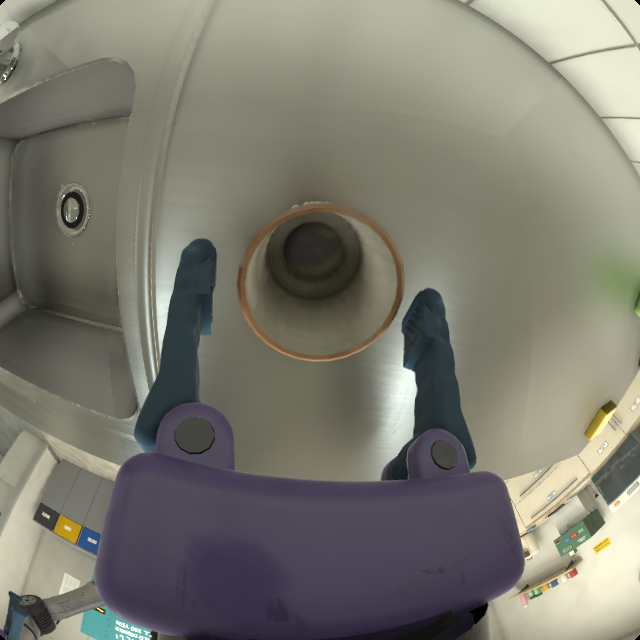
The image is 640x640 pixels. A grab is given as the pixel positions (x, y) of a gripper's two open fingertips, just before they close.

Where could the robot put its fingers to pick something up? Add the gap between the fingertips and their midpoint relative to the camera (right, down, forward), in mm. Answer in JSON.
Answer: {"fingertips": [[231, 260], [400, 249]], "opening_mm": 88, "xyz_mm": [-1, -34, 133]}

